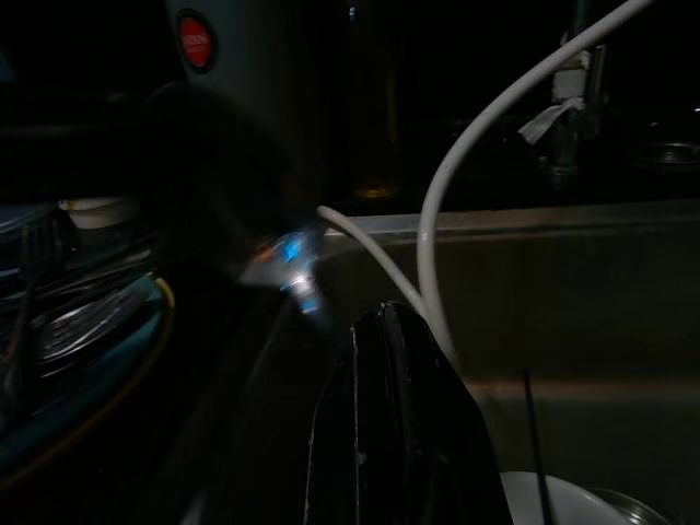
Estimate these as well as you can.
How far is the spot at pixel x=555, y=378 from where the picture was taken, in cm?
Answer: 45.2
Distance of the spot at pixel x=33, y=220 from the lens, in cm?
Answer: 45.6
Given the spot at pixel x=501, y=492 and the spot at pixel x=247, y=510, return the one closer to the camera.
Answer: spot at pixel x=501, y=492
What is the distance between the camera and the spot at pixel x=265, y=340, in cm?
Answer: 29.8
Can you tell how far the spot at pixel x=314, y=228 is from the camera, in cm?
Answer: 43.3
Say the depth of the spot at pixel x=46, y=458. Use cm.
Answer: 16.4
